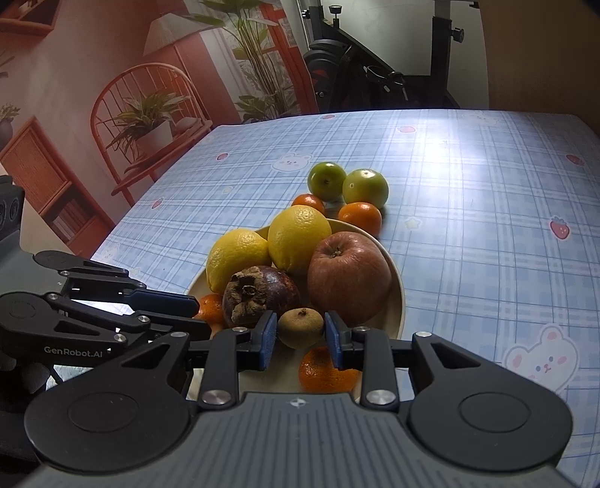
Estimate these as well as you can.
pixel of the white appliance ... not visible
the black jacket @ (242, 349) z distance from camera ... no black jacket in this image
more distant: the apple @ (349, 275) or point (300, 199) ... point (300, 199)
viewer distance to the beige bowl @ (393, 270) ... 188 millimetres
